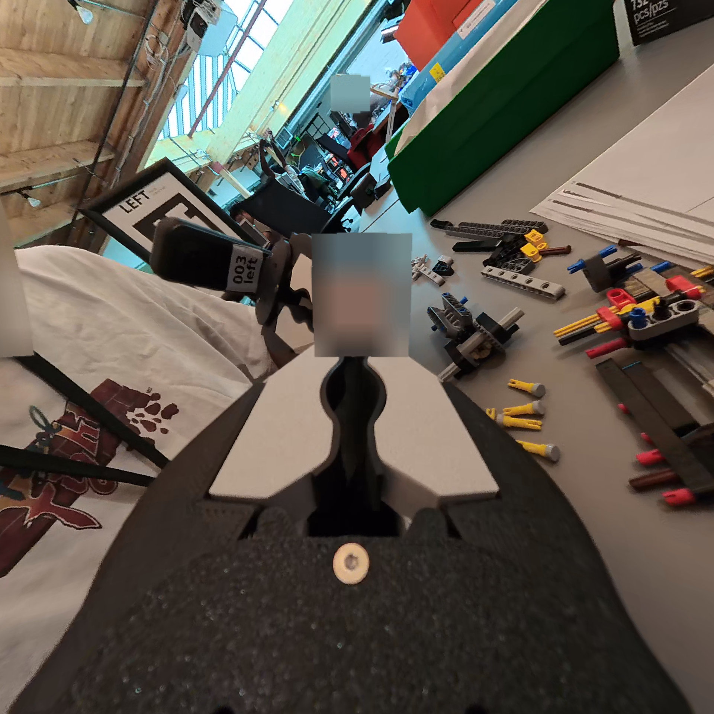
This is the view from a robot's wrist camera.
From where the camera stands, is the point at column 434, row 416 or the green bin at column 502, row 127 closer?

the point at column 434, row 416

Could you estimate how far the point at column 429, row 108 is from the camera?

38.9 cm

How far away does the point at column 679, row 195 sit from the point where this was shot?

18.4 cm

